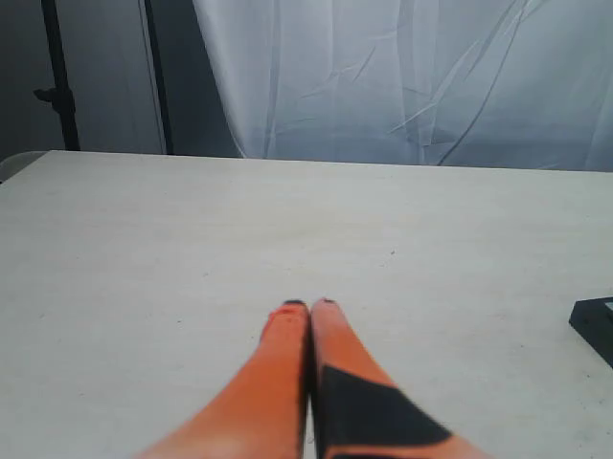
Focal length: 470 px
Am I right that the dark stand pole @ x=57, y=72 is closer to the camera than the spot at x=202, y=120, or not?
yep
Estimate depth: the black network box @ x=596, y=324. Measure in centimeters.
I'd say 37.7 centimeters.
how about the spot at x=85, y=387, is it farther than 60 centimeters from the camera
nope
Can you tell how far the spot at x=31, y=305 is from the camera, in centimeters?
It's about 41.6 centimeters away.
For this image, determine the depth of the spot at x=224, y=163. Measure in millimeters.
About 692 millimeters from the camera.
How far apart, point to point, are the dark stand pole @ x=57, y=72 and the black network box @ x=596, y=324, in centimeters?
Estimated: 76.2 centimeters.
